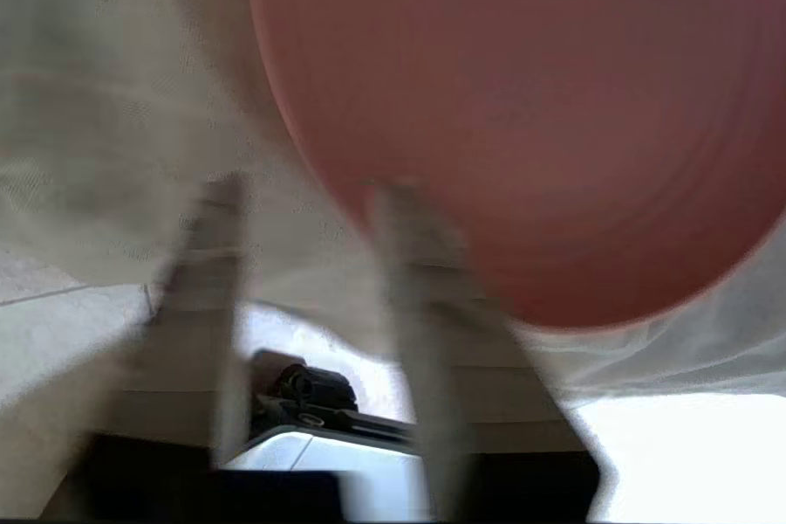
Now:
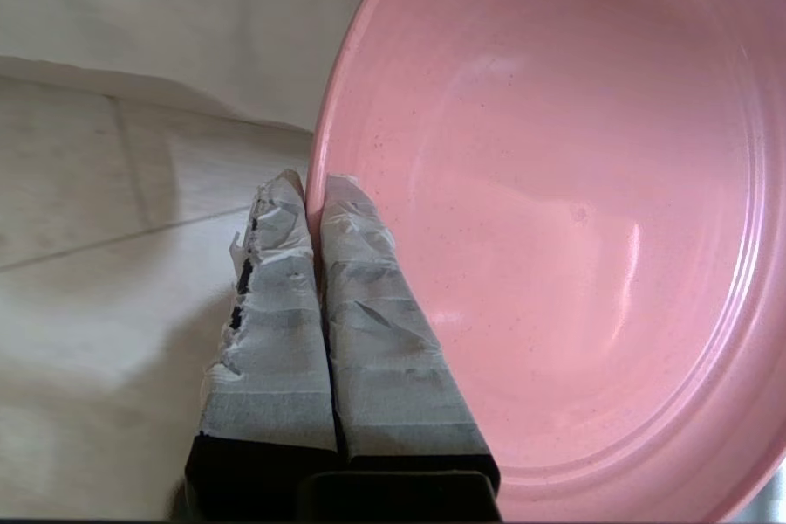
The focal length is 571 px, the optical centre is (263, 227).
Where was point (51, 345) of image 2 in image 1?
out of view
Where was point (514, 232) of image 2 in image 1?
out of view
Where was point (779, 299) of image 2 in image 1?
out of view
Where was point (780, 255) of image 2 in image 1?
out of view
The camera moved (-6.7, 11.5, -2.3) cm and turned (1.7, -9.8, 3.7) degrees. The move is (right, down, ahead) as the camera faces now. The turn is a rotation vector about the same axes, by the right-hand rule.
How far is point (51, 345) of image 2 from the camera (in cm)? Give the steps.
In image 1: out of view, so can't triangulate
Estimated depth ~ 62.9 cm
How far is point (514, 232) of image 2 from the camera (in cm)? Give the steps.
In image 1: out of view, so can't triangulate
Estimated depth ~ 17.4 cm
